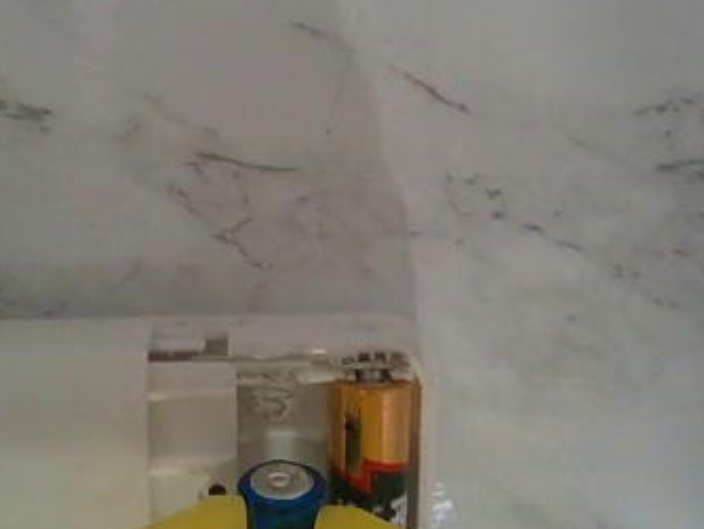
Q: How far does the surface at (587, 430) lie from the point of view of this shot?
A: It's about 121 mm away.
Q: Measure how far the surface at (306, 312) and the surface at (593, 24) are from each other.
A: Looks like 53 mm.
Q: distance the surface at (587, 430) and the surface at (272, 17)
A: About 72 mm.
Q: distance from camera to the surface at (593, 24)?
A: It's roughly 110 mm from the lens.
